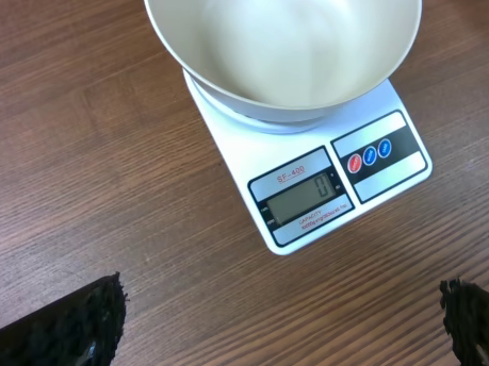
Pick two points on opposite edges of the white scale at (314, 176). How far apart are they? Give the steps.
Physical size ≈ 14.9 cm
Edges: (228, 167), (391, 86)
Size in pixels = √((391 − 228)² + (167 − 86)²) = 182 px
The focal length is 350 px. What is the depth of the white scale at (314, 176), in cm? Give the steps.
Distance from the camera = focal length × physical size / size in pixels = 350 × 14.9 / 182 = 28.7 cm
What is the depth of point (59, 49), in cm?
28.4
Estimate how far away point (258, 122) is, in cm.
25.0
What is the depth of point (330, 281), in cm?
27.2
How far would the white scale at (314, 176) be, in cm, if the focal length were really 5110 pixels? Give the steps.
Distance from the camera = focal length × physical size / size in pixels = 5110 × 14.9 / 182 = 418.3 cm
